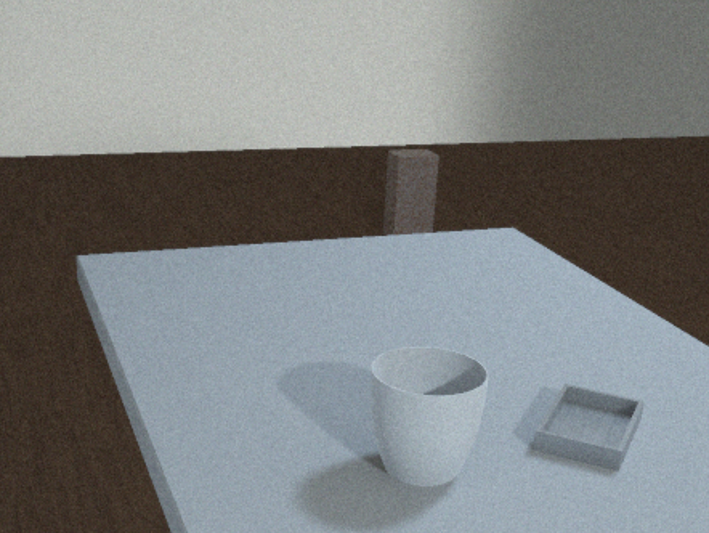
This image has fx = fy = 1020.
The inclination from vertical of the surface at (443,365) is 2 degrees.
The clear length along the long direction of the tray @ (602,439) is 84 mm.
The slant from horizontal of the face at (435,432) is 84 degrees.
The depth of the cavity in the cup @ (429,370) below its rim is 69 mm.
